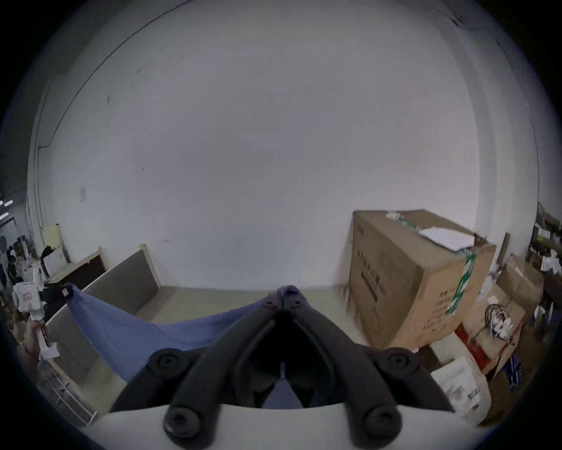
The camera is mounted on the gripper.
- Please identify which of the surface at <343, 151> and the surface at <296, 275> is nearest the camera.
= surface at <343, 151>
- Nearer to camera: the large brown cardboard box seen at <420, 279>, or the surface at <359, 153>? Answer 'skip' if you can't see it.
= large brown cardboard box seen at <420, 279>
